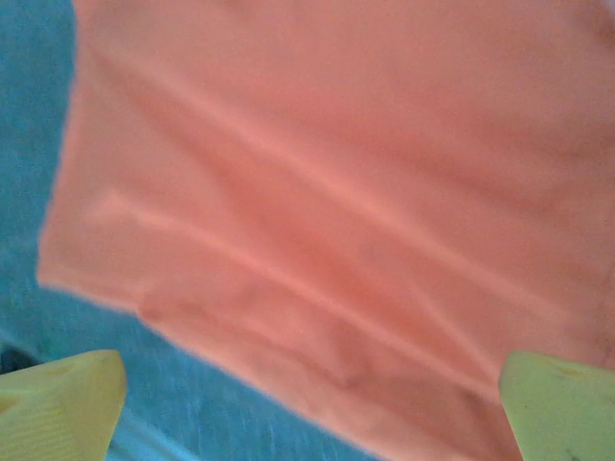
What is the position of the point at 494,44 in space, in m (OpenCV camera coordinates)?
(0.098, -0.098, 0.199)

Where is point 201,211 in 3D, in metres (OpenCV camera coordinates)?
(-0.090, -0.013, 0.305)

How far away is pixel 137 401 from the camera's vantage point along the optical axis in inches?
13.68

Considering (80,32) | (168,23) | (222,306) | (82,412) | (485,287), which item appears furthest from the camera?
(80,32)

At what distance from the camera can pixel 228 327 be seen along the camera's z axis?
0.29 m

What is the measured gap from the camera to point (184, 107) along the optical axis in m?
0.32

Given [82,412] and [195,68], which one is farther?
[195,68]

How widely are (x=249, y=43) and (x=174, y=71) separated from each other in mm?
82

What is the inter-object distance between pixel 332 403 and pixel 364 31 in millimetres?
242

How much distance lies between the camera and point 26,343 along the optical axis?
1.477ft

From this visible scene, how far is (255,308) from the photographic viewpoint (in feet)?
0.91

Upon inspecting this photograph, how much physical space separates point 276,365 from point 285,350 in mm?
15

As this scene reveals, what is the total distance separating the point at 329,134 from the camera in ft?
0.81

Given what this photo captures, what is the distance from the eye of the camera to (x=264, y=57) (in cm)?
27.4

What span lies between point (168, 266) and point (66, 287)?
0.17 metres

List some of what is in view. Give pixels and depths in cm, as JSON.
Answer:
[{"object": "cloth", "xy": [336, 192], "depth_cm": 24.5}, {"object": "table", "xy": [29, 96], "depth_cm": 44.8}]

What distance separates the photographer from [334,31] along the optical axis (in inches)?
9.66

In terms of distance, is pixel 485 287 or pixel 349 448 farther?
pixel 349 448
